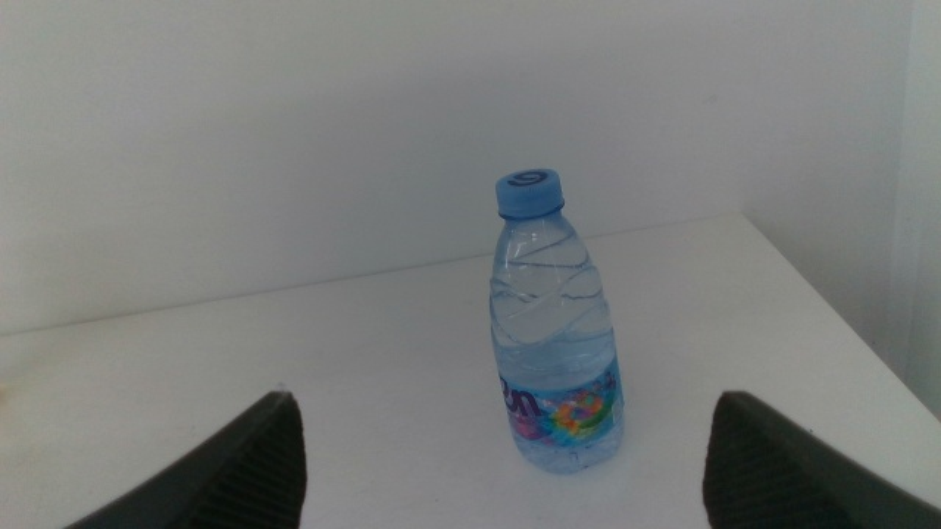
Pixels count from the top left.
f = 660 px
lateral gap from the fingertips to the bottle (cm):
3.2 right
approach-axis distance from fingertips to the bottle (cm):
20.1
